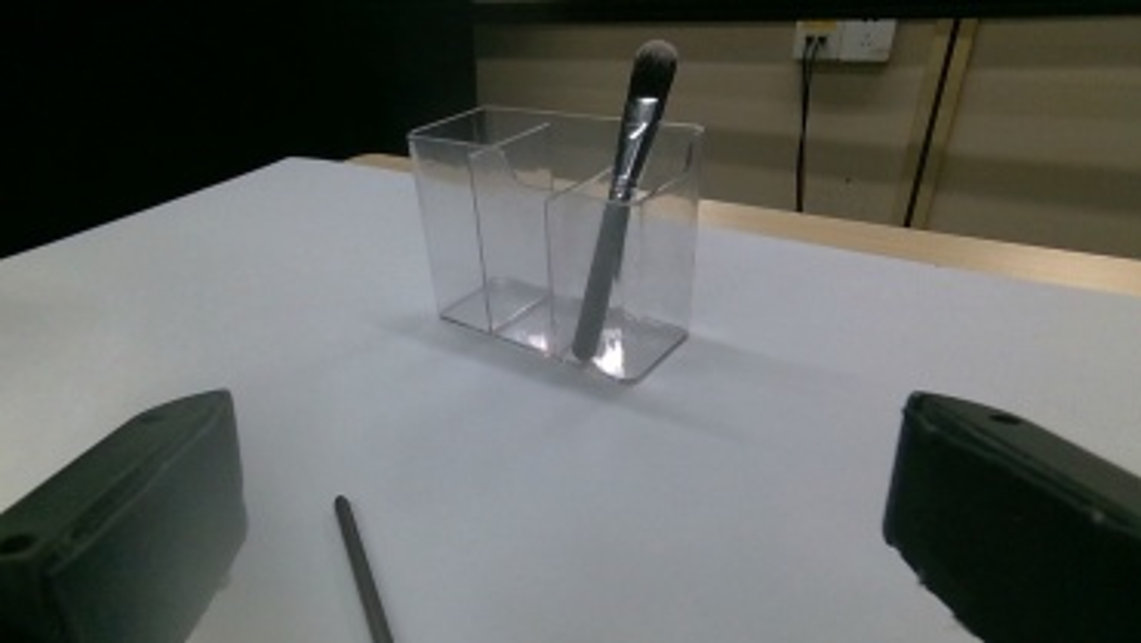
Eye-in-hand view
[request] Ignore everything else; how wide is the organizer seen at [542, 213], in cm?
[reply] Somewhere near 13.1 centimeters.
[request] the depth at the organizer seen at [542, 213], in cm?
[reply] Its depth is about 28.4 centimeters.
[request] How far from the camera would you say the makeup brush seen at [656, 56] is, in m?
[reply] The depth is 0.286 meters.
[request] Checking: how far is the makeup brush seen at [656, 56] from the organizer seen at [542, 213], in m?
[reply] 0.084 meters
